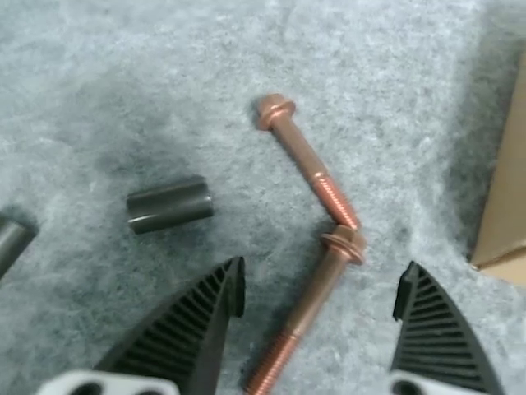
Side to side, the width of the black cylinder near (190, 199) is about 1.7 centimetres.
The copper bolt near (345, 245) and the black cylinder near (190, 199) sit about 6.5 centimetres from each other.
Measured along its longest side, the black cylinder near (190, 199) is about 3.2 centimetres.
